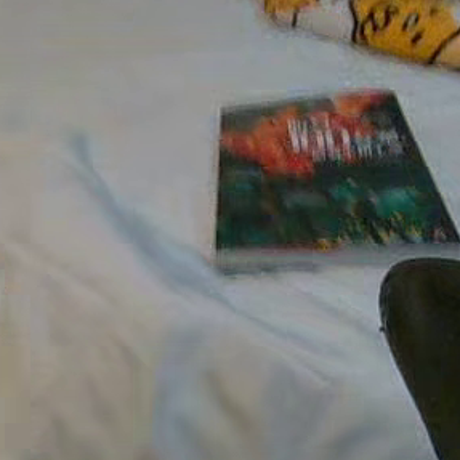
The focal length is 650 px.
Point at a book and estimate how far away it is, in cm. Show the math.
Location: (327, 177)
Edges: (216, 191), (428, 169)
Apparent span = sqrt((428 - 216)^2 + (191 - 169)^2) = 213 px
Real span ≈ 14.1 cm
Distance from the camera = focal length * real span / apparent span = 650 * 14.1 / 213 = 43.0 cm
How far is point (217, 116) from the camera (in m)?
0.551
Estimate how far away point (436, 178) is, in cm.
43.5
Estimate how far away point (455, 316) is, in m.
0.084
